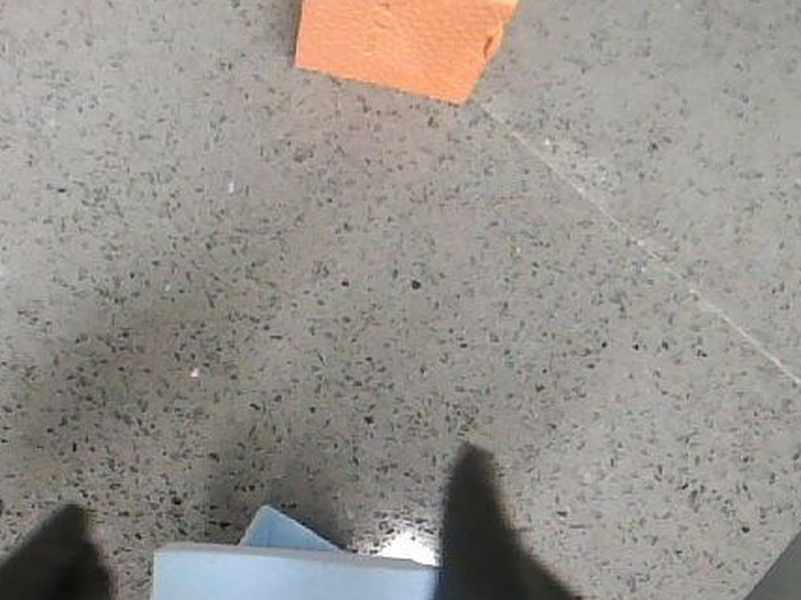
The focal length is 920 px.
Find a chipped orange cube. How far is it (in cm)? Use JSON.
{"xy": [402, 25], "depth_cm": 27.4}
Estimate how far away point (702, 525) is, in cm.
29.3
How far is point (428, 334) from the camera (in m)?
0.30
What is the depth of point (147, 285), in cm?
29.8
